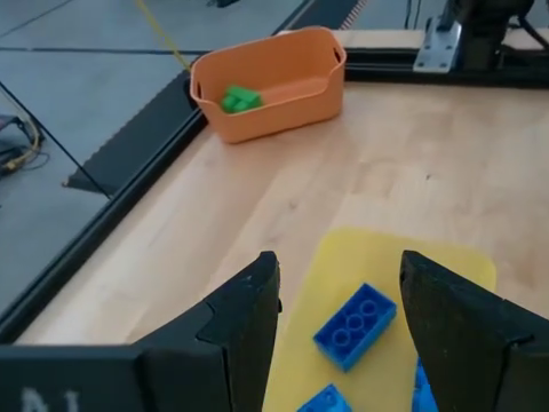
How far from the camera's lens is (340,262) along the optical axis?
11.92 inches

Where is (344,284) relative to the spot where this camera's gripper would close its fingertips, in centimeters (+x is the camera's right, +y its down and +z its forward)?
(4.3, 4.9, 21.3)

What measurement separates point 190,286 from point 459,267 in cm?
24.7

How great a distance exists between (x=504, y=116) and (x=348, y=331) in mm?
342

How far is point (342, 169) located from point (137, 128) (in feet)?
7.310

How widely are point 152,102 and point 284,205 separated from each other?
8.081 ft

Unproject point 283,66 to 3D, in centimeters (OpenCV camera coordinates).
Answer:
(1.4, -20.9, 56.0)

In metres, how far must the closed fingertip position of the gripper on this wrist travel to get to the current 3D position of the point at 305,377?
0.208

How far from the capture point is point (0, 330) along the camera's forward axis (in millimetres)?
372

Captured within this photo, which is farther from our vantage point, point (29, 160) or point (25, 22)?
point (25, 22)

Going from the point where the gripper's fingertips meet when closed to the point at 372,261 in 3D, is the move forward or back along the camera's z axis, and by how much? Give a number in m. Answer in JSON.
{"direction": "forward", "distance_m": 0.191}

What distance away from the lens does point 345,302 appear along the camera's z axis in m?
0.316

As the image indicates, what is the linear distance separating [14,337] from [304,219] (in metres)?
0.306

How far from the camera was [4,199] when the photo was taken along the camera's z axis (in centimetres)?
224.5

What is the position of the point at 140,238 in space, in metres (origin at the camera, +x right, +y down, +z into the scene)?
(-0.152, 0.037, 0.435)

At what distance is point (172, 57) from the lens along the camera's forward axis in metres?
3.133

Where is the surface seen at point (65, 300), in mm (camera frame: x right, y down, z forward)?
(-214, 97, 397)

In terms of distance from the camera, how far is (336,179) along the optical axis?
1.401ft

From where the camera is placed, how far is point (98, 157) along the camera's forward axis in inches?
89.79

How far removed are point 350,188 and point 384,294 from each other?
0.454 feet

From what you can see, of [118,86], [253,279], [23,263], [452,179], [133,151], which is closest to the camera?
[253,279]

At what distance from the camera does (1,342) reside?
369mm

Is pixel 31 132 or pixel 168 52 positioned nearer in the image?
pixel 31 132

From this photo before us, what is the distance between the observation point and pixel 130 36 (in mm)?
3714

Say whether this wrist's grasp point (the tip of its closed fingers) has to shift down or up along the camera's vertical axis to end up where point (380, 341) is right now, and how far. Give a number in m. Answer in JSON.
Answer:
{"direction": "down", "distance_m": 0.088}

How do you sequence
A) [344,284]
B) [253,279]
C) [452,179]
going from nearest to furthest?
[253,279]
[344,284]
[452,179]

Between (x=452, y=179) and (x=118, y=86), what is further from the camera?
(x=118, y=86)
